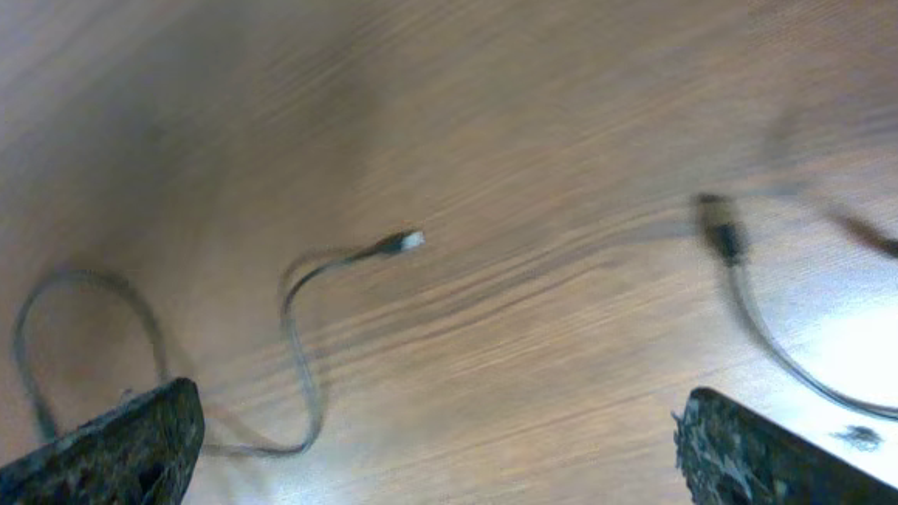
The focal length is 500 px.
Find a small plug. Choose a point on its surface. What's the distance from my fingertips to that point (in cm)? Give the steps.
Where the fingertips would meet: at (445, 408), depth ≈ 9.5 cm
Small plug: at (717, 209), depth ≈ 27.2 cm
Forward = object depth - fingertip depth = 27.2 - 9.5 = 17.7 cm
Right of the fingertips ≈ 14.8 cm
Down from the fingertips ≈ -4.3 cm
Total distance = sqrt(forward^2 + right^2 + down^2) = sqrt(17.7^2 + 14.8^2 + (-4.3)^2) = 23.5 cm
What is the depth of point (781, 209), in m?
0.263
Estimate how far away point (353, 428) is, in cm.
33.4
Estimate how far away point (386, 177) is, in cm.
32.6
